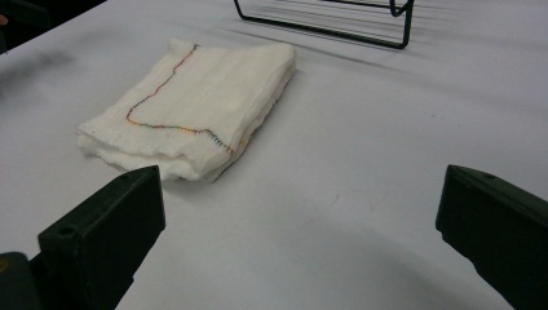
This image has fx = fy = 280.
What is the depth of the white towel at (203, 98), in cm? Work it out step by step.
Real size ≈ 13.7 cm
Edge pixels: (130, 168), (259, 47)
Size in the image = √((259 - 130)² + (168 - 47)²) = 177 px
Depth = focal length × real size / size in the image = 280 × 13.7 / 177 = 21.7 cm
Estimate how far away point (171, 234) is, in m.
0.16
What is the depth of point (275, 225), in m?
0.15
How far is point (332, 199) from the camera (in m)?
0.15
